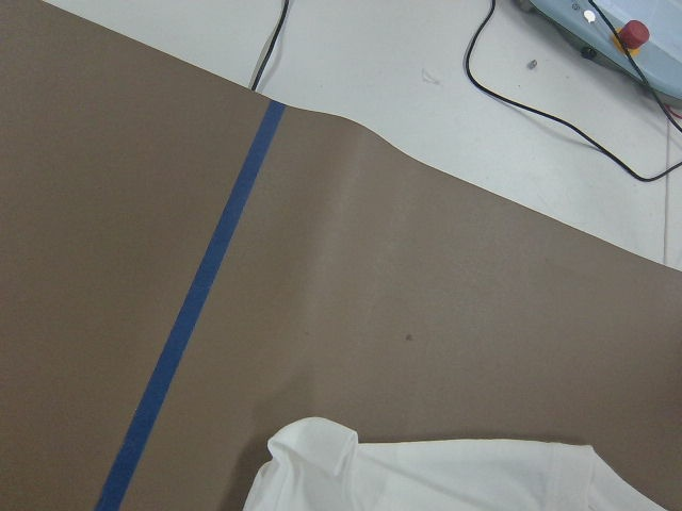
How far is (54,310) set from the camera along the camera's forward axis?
24.2 centimetres

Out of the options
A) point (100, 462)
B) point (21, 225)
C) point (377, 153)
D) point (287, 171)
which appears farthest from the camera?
point (377, 153)

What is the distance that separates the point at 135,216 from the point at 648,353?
336 millimetres

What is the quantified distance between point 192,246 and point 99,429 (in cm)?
10.0

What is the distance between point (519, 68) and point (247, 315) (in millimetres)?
430

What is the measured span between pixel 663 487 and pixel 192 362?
294mm

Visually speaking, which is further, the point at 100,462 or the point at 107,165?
the point at 107,165

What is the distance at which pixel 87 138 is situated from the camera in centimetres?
27.4

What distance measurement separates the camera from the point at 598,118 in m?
0.543

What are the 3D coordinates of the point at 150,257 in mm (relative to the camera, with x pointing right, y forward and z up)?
(-101, 263, 1)

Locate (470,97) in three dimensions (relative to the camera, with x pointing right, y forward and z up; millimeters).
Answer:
(130, 501, 163)

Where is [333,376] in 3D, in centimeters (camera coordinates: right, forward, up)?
(-0.5, 27.0, -6.4)

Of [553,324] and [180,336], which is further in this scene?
[553,324]

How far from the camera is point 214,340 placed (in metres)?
0.258

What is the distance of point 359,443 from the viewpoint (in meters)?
0.263

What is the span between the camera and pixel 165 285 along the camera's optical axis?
260 millimetres

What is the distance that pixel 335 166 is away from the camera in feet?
1.018

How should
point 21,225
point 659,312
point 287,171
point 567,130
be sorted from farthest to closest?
point 567,130, point 659,312, point 287,171, point 21,225

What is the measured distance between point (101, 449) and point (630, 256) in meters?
0.354

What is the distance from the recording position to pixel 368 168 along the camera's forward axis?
31.7cm

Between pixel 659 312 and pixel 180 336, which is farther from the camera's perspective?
pixel 659 312

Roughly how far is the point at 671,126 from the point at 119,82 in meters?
0.589

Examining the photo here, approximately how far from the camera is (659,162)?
0.549 meters
